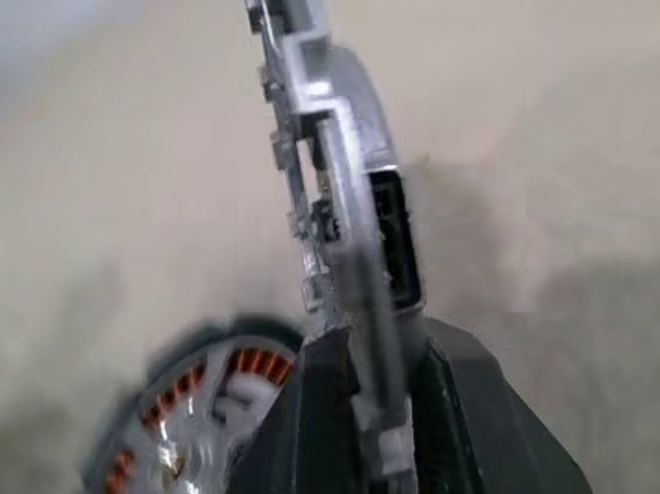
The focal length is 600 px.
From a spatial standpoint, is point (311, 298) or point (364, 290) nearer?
point (364, 290)

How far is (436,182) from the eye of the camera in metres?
0.19

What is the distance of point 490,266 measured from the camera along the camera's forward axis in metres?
0.16

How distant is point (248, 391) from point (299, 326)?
3.0 centimetres

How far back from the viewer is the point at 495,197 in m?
0.17

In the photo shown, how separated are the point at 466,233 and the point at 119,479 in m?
0.12

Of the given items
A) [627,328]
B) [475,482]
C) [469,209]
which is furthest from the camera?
[469,209]

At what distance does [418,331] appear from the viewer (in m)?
0.08

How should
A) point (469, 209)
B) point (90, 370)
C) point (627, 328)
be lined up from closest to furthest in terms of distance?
point (627, 328)
point (469, 209)
point (90, 370)

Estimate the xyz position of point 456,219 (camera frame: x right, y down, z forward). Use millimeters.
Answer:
(38, -8, 179)

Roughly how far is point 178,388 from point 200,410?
0.043 feet

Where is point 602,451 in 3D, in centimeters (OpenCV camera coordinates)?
(5.4, 4.1, 11.5)

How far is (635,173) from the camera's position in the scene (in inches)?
5.98

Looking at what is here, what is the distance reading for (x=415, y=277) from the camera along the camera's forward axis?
0.08 m

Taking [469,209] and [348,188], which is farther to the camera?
[469,209]

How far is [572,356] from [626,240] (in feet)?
0.11

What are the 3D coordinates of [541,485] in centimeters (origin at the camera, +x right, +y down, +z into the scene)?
(2.3, 2.6, 6.2)

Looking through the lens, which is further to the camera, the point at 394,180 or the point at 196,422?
the point at 196,422

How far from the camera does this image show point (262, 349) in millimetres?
149

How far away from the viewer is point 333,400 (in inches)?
2.94

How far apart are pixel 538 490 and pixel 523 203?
0.381 feet

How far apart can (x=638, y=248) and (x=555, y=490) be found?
9.4cm

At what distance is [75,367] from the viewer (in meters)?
0.26
